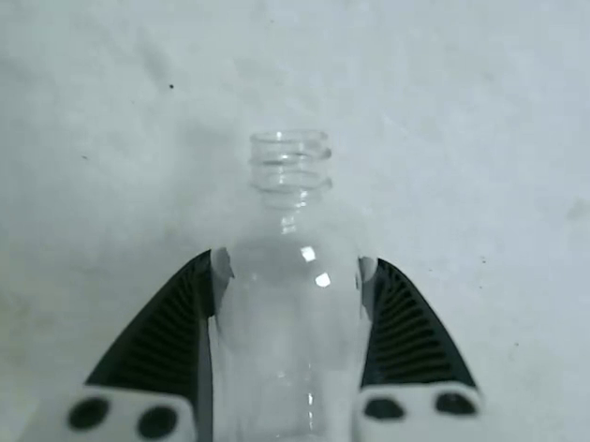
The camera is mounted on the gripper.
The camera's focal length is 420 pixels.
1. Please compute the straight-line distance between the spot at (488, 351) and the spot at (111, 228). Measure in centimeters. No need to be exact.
16 centimeters.
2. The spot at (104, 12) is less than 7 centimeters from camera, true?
No.
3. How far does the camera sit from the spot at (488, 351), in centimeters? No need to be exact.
18 centimeters.
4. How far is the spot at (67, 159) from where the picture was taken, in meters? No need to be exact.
0.14 meters.
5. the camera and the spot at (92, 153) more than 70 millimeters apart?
Yes.
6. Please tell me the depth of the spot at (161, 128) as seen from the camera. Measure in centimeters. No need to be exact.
15 centimeters.
